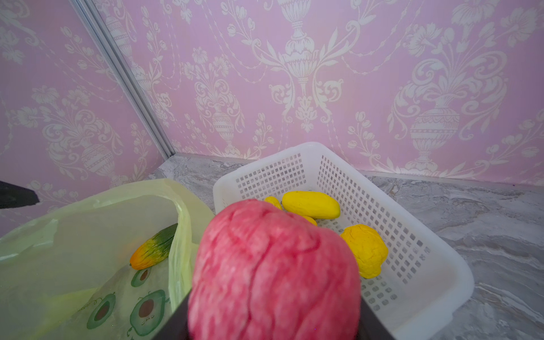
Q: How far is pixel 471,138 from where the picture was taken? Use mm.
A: Roughly 393 millimetres.
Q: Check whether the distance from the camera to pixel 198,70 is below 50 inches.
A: Yes.
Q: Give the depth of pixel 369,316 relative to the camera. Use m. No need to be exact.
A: 0.06 metres from the camera.
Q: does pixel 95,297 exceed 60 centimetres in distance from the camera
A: No.
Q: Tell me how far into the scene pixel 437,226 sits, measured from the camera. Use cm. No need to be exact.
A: Somewhere near 36 centimetres.
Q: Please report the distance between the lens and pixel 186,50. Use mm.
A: The depth is 522 millimetres.
